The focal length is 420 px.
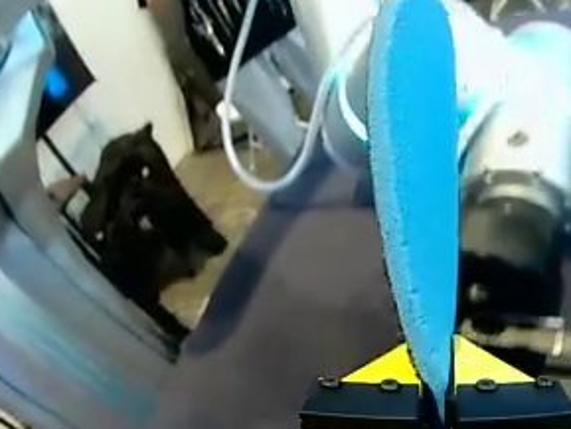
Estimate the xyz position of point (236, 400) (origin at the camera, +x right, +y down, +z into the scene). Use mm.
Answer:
(-59, 173, 371)

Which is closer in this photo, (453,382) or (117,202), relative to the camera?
(453,382)

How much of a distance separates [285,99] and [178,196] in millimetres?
807

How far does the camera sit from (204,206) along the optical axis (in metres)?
2.495

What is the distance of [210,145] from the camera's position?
3139 millimetres

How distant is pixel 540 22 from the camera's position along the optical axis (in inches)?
21.38

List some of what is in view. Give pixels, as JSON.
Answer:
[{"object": "insole", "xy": [413, 155]}]

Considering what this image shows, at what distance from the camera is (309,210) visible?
1.657ft

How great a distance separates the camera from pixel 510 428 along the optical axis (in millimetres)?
66

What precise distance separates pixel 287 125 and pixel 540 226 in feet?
4.165

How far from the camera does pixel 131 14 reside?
2.722 m

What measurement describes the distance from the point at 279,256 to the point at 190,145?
9.623 ft

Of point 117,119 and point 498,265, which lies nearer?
point 498,265

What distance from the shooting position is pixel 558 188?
8.97 inches

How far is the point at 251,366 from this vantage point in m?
0.389

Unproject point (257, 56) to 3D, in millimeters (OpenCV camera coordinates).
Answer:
(-113, -494, 1280)

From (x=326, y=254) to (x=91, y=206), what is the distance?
188.4 cm

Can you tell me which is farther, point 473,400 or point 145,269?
point 145,269
